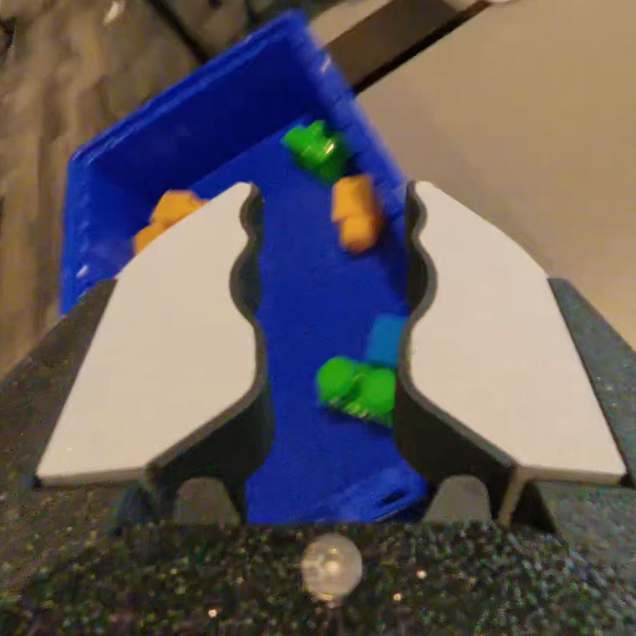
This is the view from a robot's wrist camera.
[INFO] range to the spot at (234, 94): 46.6 cm.
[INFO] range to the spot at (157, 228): 48.9 cm.
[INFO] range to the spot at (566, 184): 34.9 cm.
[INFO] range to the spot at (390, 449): 33.9 cm.
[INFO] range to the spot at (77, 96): 257.7 cm.
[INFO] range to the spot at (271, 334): 41.6 cm.
